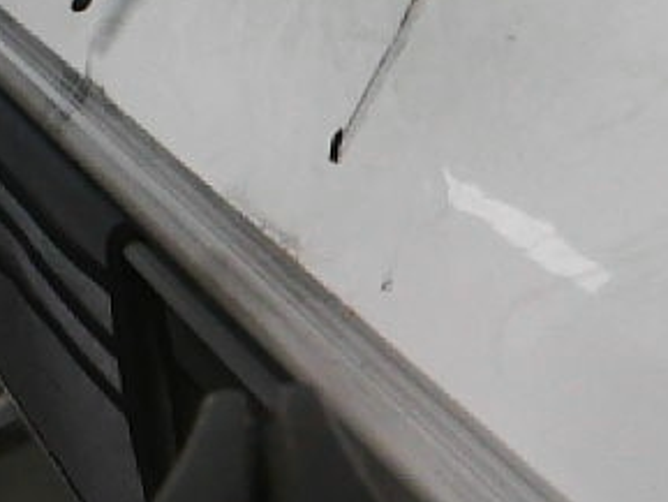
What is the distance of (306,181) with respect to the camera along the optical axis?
0.273 m

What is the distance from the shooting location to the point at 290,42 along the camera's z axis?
0.287 metres

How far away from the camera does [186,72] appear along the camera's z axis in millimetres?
312

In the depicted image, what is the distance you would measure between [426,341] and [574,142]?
5.1cm

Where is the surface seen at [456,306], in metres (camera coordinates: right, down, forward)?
(0.025, 0.011, 0.239)

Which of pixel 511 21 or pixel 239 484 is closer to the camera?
pixel 239 484

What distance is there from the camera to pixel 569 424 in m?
0.218

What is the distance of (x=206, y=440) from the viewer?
99mm

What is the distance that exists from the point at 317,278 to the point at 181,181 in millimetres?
58

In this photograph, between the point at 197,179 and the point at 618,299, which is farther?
the point at 197,179

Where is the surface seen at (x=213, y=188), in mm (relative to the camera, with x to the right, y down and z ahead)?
(-31, -16, 294)

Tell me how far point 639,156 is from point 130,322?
17.0 cm

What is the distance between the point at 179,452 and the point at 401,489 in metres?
0.131

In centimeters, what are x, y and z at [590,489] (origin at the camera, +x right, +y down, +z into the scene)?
(4.6, 4.3, 21.3)

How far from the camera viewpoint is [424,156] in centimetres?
25.2

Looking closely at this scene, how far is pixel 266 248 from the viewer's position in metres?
0.275

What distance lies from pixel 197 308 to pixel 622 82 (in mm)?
121

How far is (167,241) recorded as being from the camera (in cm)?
29.3

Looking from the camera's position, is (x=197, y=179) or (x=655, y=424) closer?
(x=655, y=424)

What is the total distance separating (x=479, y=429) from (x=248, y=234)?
0.265 ft

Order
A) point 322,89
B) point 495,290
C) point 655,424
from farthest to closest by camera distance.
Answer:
point 322,89 → point 495,290 → point 655,424

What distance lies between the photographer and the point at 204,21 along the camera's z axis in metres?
0.311

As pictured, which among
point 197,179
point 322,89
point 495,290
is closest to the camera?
point 495,290
